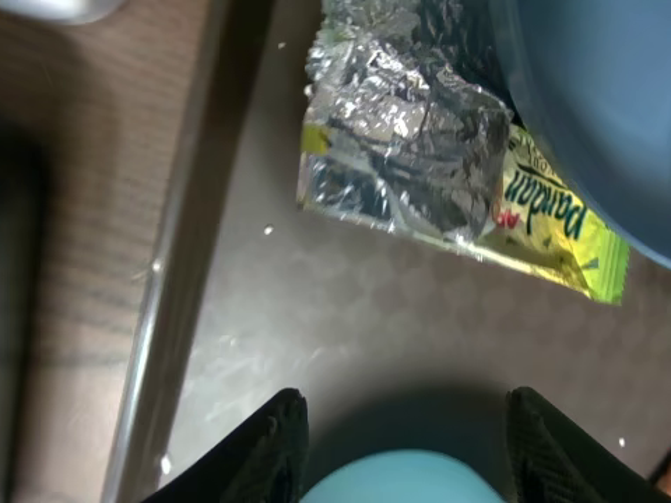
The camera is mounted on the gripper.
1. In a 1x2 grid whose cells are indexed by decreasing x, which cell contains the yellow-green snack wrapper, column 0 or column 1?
Column 0.
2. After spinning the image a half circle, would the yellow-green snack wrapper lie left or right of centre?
Left.
